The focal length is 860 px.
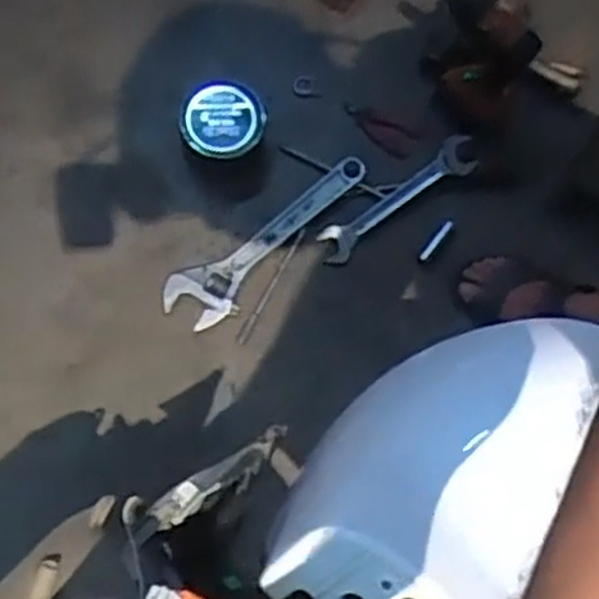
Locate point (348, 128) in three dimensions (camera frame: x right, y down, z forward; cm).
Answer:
(8.5, -30.0, 150.7)

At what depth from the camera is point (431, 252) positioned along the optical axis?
1376mm

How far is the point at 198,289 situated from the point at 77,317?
188mm

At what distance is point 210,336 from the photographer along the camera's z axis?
132.6 centimetres

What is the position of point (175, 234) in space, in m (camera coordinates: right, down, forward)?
(-0.196, -0.103, 1.352)

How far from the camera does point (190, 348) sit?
51.71 inches

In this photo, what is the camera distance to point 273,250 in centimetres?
136.2

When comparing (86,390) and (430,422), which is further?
(86,390)

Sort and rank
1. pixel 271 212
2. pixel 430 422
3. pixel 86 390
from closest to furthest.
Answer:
pixel 430 422, pixel 86 390, pixel 271 212

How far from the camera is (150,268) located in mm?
1331

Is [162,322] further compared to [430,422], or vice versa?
[162,322]

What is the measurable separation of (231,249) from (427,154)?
14.00 inches

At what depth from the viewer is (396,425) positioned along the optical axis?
73.3 cm

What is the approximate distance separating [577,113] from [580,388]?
853 mm

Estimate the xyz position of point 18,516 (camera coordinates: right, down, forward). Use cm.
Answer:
(-38.4, 29.6, 118.6)

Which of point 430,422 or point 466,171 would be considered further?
point 466,171

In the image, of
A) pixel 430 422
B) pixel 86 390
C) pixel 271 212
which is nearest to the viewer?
pixel 430 422

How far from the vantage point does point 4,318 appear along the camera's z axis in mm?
1282

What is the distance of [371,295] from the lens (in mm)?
1372

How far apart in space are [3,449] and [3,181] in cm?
42.3

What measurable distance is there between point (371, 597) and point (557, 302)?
2.719 feet

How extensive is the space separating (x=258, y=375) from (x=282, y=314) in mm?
101

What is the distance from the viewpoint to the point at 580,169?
141.6cm
